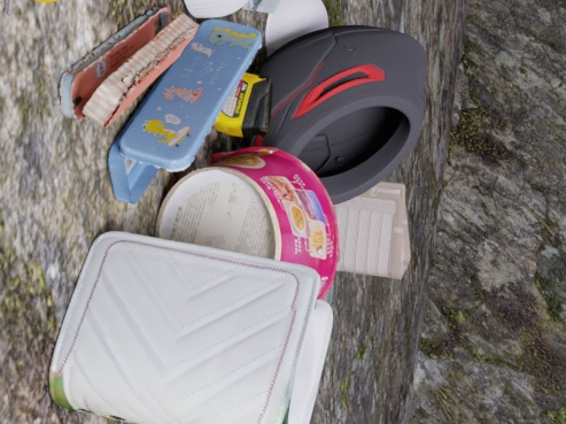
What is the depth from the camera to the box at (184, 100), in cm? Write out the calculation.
Edges: (239, 24), (120, 201)
Physical size across the line of sight ~ 19.1 cm
Size in the image = sqrt((239 - 120)**2 + (201 - 24)**2) = 213 px
Focal length ~ 1050 px
Distance from the camera = focal length * physical size / size in the image = 1050 * 19.1 / 213 = 94.2 cm
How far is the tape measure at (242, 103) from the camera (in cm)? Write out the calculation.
Edges: (248, 72), (248, 137)
Physical size across the line of sight ~ 6.6 cm
Size in the image = 137 - 72 = 65 px
Distance from the camera = focal length * physical size / size in the image = 1050 * 6.6 / 65 = 106.6 cm
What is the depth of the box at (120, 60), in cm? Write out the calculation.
Edges: (69, 117), (183, 14)
Physical size across the line of sight ~ 12.4 cm
Size in the image = sqrt((183 - 69)**2 + (117 - 14)**2) = 154 px
Distance from the camera = focal length * physical size / size in the image = 1050 * 12.4 / 154 = 84.5 cm
